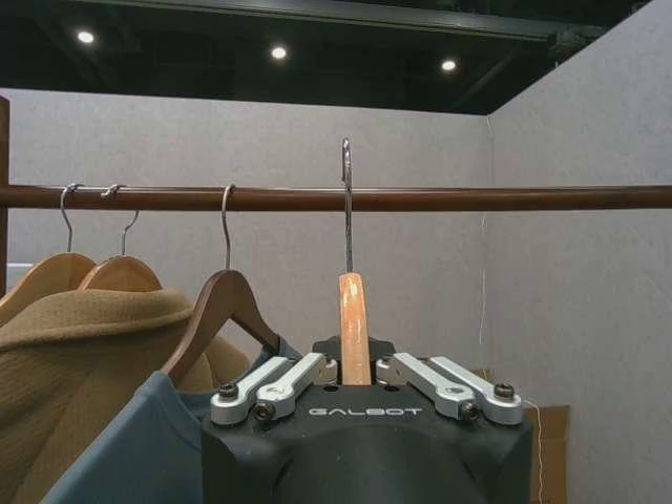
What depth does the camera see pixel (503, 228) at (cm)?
214.8 centimetres
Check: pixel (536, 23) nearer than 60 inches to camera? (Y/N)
N
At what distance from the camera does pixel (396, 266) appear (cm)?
225.2 centimetres
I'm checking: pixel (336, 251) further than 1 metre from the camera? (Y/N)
Y
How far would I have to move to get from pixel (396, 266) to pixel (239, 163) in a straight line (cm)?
100.8 centimetres
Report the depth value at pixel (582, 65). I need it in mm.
1607 millimetres
